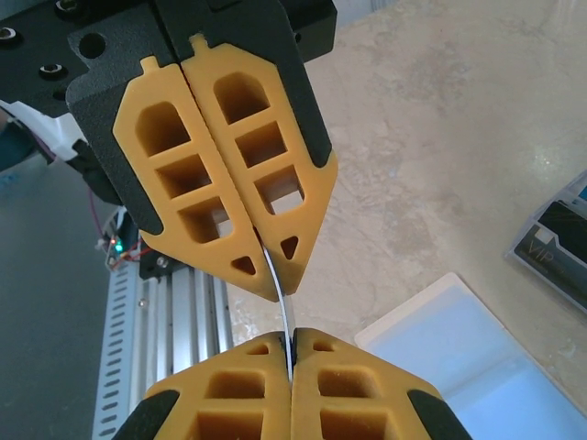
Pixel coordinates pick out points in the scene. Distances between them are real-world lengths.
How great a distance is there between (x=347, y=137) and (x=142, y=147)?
39.8cm

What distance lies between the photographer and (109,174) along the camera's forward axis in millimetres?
83

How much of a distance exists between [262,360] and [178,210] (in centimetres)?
3.9

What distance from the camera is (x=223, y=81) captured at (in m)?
0.081

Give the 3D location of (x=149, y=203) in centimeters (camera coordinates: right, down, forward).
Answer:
(-3.3, -0.3, 8.5)

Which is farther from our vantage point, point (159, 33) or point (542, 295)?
point (542, 295)

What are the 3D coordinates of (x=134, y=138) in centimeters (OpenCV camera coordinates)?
(-3.5, -1.8, 8.1)

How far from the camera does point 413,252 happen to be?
1.125ft

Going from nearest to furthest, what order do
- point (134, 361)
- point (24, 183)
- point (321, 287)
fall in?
point (321, 287)
point (134, 361)
point (24, 183)

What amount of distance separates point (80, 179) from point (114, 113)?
619 mm

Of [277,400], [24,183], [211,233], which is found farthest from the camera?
[24,183]

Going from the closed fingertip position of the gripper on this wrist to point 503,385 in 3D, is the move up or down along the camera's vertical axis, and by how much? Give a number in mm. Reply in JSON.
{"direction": "down", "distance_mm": 87}

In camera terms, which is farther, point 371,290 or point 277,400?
point 371,290

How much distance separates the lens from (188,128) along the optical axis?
0.081 meters

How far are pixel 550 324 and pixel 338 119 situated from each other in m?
0.325

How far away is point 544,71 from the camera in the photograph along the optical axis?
1.345ft

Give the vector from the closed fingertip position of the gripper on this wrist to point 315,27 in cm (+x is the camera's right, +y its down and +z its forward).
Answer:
(0.8, -9.7, 2.6)

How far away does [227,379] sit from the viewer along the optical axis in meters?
0.072

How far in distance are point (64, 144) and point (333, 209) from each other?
0.276 meters

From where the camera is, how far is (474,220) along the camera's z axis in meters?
0.339

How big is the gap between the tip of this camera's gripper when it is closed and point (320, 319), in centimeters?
25.2

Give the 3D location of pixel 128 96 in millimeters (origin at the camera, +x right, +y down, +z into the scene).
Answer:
(-36, -27, 79)

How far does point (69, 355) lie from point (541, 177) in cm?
53.5

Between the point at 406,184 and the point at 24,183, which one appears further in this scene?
the point at 24,183

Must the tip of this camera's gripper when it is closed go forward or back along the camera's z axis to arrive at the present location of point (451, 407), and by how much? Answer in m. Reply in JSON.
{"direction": "forward", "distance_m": 0.168}

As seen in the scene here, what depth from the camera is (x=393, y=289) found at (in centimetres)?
32.9

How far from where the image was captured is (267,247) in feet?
0.296
